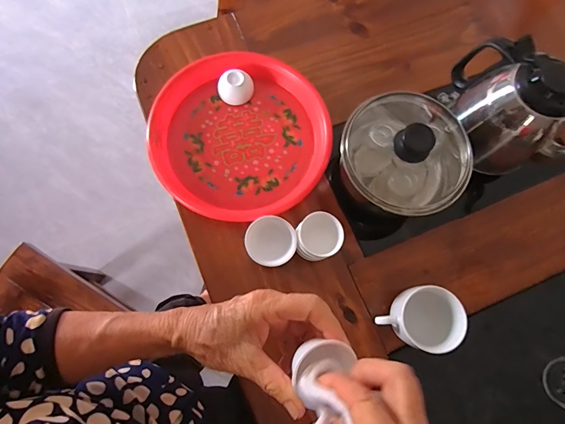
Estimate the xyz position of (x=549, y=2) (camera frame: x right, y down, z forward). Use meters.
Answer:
(0.453, -0.356, 0.621)

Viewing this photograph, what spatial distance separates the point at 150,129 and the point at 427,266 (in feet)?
1.422

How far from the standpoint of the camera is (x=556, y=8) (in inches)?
24.44

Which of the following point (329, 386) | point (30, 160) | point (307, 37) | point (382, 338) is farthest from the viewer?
point (30, 160)

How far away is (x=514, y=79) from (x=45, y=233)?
1.331m

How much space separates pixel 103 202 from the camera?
1.219 metres

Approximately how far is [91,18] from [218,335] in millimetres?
1629

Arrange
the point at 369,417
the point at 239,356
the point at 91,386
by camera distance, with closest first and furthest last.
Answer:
the point at 369,417, the point at 239,356, the point at 91,386

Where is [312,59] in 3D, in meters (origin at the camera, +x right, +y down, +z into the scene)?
(0.048, -0.249, 0.583)

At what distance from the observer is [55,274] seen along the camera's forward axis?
0.777 metres

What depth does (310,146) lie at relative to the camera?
532mm

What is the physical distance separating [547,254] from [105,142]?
4.374ft

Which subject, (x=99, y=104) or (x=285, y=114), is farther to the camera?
(x=99, y=104)

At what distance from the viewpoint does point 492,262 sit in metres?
0.513

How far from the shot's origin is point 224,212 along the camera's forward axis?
498 mm

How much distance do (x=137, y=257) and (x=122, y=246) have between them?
2.47 inches

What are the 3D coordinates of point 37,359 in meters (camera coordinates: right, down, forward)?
(-0.192, 0.116, 0.274)

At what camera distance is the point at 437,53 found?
1.948 ft

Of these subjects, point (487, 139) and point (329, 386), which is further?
point (487, 139)

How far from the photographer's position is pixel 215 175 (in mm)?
514

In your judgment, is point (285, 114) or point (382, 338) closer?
point (382, 338)

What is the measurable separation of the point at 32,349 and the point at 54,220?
109.2 cm

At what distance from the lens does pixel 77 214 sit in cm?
120.6
